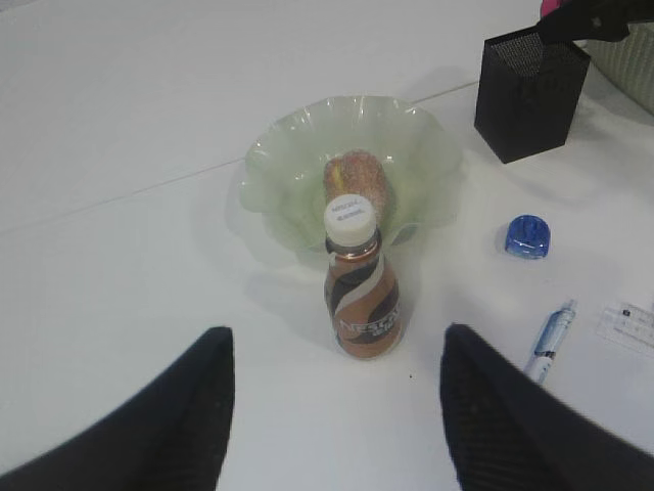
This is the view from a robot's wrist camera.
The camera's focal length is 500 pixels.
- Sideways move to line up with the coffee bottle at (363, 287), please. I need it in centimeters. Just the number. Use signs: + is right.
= 2
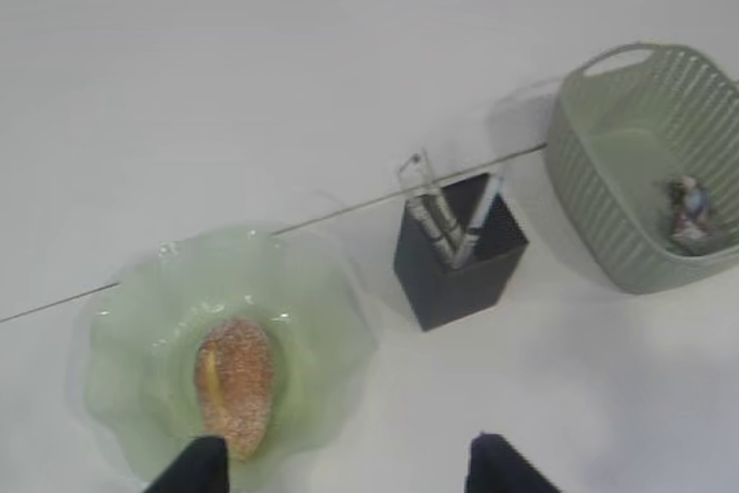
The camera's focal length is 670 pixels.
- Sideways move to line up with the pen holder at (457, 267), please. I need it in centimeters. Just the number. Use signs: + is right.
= 9
